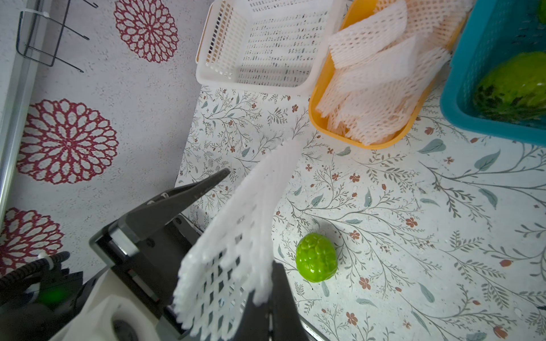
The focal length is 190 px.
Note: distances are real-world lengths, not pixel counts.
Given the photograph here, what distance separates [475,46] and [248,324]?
0.321 meters

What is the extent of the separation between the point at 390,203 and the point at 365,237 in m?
0.070

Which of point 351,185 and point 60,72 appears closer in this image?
point 351,185

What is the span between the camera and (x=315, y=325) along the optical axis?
368 millimetres

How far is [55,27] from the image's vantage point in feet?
1.379

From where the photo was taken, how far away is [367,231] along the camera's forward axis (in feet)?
1.105

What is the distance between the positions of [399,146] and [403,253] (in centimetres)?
16.4

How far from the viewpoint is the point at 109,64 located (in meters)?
0.524

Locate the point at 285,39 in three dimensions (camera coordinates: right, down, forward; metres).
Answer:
(0.038, -0.300, 0.482)

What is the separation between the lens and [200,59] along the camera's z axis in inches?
19.77

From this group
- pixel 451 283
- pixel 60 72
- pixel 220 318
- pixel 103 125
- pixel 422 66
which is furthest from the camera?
pixel 103 125

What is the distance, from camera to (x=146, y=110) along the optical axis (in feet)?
2.042

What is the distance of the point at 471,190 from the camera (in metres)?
0.271

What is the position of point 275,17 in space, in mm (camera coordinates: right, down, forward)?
(12, -373, 508)

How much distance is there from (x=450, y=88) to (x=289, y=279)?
0.397 metres

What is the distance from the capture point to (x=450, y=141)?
0.949 ft

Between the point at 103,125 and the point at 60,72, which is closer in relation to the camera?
the point at 60,72
